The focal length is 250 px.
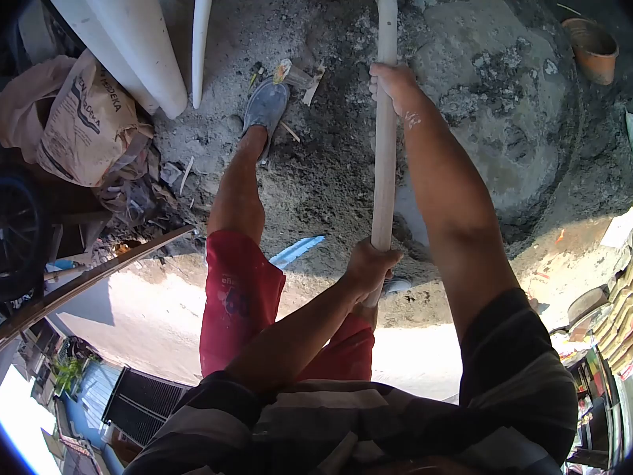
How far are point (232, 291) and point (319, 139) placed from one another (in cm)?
55.2

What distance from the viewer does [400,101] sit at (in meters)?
0.346

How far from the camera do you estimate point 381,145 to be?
390 mm

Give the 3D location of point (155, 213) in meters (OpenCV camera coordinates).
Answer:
(-0.784, -0.115, 0.997)

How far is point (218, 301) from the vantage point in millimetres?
379

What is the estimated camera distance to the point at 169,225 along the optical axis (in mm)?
1107

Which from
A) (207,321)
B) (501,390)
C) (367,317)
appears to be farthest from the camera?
(367,317)

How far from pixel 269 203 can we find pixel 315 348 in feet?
2.114

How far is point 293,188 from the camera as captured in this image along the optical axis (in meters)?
0.850

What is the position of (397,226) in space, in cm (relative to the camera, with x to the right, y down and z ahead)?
(27.4, -3.6, 79.7)

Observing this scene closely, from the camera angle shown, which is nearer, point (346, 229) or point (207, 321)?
point (207, 321)

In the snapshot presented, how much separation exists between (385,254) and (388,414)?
0.853 ft

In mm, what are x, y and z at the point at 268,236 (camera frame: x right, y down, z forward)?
(-214, -4, 1081)

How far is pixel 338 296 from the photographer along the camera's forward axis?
0.374 m

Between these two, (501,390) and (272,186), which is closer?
(501,390)

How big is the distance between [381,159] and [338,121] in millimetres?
399

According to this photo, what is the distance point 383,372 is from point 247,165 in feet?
7.034

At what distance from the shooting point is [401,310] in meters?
1.368

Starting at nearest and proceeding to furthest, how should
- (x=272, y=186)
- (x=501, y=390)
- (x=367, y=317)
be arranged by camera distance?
(x=501, y=390) < (x=272, y=186) < (x=367, y=317)

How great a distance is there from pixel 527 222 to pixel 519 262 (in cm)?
47.4

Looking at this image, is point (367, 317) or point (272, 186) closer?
point (272, 186)

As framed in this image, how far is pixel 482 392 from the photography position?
149mm

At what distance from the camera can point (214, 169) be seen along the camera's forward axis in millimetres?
728
